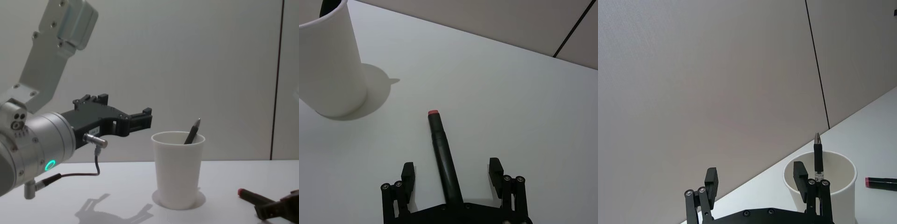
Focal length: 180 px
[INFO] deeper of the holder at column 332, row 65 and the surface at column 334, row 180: surface at column 334, row 180
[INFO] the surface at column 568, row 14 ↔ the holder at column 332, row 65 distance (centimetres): 28.7
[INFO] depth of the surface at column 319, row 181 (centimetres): 17.4
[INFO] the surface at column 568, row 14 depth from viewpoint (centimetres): 24.3
